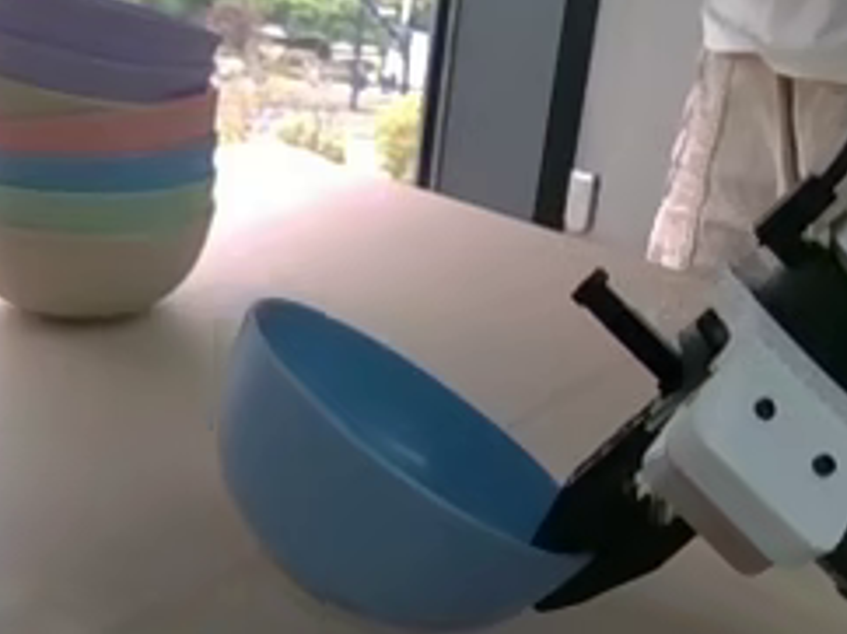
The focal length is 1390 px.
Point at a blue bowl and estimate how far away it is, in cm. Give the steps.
Pixel: (400, 506)
Opposite edges: (228, 377), (530, 604)
Span in the image = √((530 - 228)² + (604 - 377)²) = 378 px
Physical span ≈ 10.8 cm
Depth = focal length × physical span / span in the image = 1390 × 10.8 / 378 = 39.7 cm
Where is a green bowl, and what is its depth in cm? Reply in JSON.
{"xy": [33, 208], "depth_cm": 63.8}
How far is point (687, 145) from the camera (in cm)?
103.0
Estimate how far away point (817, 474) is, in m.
0.322
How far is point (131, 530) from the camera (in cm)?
48.3
